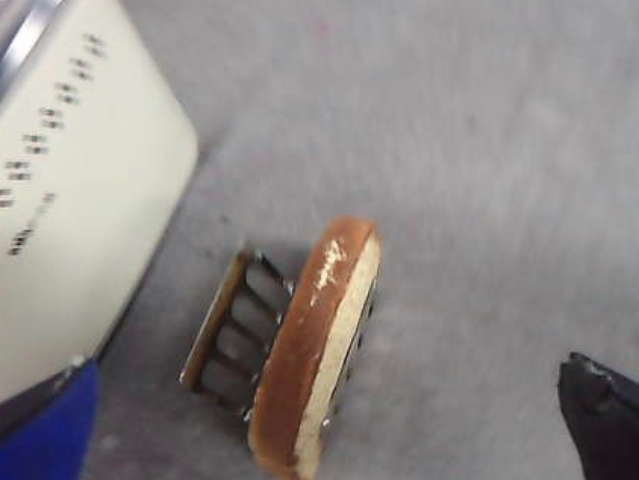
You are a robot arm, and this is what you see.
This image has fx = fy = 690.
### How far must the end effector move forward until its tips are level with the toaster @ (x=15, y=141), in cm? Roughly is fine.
Approximately 17 cm.

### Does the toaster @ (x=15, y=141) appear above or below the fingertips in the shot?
Above.

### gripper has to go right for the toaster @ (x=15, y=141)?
no

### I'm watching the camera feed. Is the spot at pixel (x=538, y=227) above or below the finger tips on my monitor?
Above.

